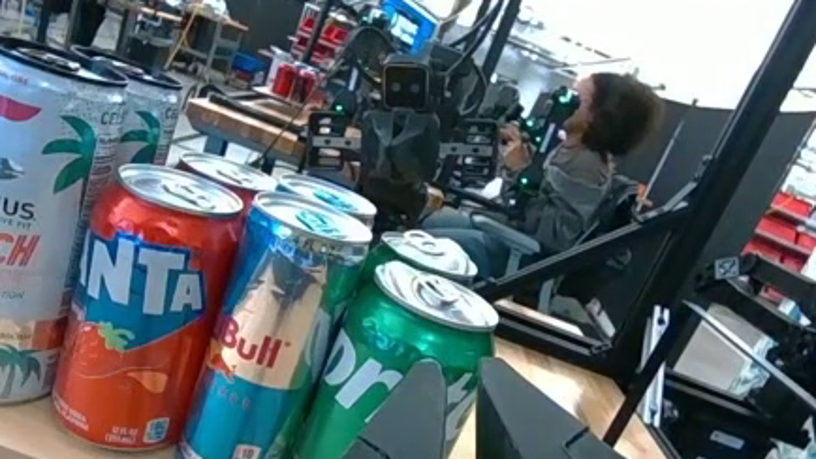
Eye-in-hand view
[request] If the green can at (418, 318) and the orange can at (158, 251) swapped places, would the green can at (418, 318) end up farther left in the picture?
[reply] yes
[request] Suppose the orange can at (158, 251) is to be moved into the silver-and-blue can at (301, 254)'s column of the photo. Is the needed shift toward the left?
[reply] no
